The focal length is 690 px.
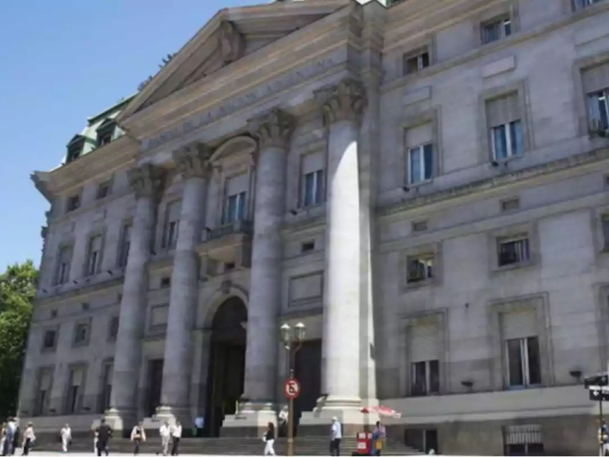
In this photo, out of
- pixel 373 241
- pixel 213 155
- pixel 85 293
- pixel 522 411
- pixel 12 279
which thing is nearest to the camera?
pixel 522 411

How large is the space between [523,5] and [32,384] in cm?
3825

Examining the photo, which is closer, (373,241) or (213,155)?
(373,241)

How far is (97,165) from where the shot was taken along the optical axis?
159 feet

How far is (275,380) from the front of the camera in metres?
30.9

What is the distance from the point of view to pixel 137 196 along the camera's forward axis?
41.7m

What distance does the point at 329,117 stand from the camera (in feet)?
104

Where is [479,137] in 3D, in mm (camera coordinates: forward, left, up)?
(28041, -7112, 3695)

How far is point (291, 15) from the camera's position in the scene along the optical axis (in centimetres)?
3479

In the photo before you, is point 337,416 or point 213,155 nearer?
point 337,416

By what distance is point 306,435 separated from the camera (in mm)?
27252

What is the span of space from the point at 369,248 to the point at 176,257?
11.9 meters

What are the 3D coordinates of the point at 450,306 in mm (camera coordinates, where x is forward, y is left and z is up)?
(26905, -5665, -3032)

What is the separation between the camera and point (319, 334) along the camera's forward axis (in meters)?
30.1

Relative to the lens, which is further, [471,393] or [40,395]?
[40,395]

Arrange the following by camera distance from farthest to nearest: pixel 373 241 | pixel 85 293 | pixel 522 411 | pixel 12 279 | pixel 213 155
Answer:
pixel 12 279 → pixel 85 293 → pixel 213 155 → pixel 373 241 → pixel 522 411

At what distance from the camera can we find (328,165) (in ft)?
102

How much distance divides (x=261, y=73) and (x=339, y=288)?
1344 centimetres

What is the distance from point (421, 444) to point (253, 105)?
62.2 feet

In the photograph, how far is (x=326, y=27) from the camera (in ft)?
107

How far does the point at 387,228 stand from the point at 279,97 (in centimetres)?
956

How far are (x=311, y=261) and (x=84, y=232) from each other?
74.4 feet

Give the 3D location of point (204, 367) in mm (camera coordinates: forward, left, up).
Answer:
(35296, 5100, -7030)
